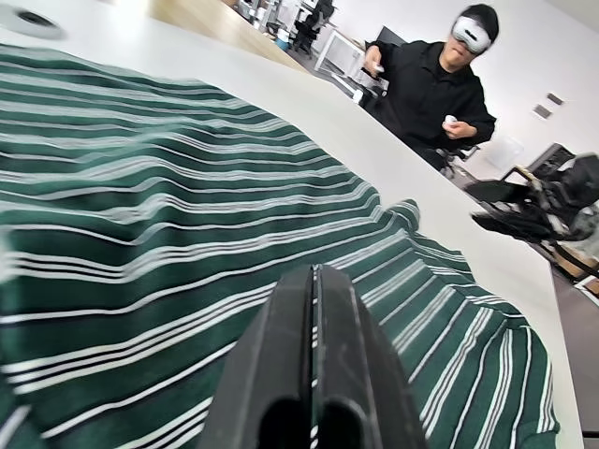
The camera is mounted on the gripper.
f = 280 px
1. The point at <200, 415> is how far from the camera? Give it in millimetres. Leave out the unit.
126
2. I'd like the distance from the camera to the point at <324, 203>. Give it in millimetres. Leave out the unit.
304
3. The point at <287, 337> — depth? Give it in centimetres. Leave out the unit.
6.5
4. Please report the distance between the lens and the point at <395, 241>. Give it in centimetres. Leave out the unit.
32.7
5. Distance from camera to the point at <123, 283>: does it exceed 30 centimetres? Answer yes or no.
no
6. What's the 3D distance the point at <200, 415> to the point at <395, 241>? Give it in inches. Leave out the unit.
10.3
